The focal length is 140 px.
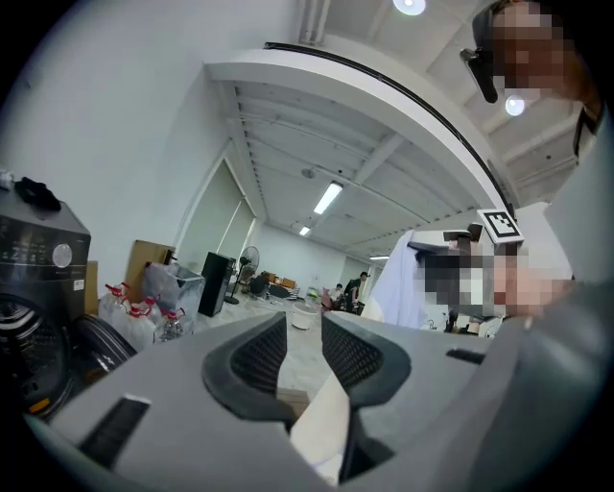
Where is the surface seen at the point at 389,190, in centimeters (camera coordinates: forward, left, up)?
(223.8, -146.4, 90.1)

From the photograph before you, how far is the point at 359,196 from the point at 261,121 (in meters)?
2.11

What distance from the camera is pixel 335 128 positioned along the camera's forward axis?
1.48 meters

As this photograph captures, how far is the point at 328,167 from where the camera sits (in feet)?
7.29

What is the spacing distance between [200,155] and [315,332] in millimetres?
3876

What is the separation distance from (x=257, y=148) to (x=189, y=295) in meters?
2.41

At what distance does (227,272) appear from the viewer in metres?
2.35

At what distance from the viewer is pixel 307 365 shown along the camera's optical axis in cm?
168.7

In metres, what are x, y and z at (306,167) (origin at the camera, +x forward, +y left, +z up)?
(2.387, -0.017, 1.318)

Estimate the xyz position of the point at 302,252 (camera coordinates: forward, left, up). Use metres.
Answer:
(5.814, 0.117, -0.386)

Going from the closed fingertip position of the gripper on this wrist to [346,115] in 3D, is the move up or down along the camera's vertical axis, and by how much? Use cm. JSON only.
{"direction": "up", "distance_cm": 145.2}

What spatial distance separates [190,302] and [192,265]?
52.33 inches

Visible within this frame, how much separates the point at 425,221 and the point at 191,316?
423.7 cm

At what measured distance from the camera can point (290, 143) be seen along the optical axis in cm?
193.9

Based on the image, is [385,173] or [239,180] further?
[239,180]

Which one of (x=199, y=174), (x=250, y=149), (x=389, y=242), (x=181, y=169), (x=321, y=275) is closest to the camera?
(x=181, y=169)

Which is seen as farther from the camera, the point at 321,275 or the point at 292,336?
the point at 321,275

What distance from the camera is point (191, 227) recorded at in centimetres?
196.5

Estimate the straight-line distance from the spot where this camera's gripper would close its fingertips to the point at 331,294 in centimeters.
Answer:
595.2

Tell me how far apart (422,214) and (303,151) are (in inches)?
102.39

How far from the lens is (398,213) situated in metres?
2.75

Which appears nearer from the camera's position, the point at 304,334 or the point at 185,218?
the point at 185,218

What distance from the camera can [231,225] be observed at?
3548mm

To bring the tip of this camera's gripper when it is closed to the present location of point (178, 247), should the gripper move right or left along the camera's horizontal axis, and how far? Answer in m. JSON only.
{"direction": "left", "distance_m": 1.685}

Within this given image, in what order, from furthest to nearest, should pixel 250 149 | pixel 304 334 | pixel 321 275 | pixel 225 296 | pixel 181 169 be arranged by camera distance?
pixel 321 275 > pixel 225 296 > pixel 304 334 > pixel 250 149 > pixel 181 169

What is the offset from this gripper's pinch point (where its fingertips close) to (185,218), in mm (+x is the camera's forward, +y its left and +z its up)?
(1459, 1571, 367)

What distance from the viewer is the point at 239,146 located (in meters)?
1.98
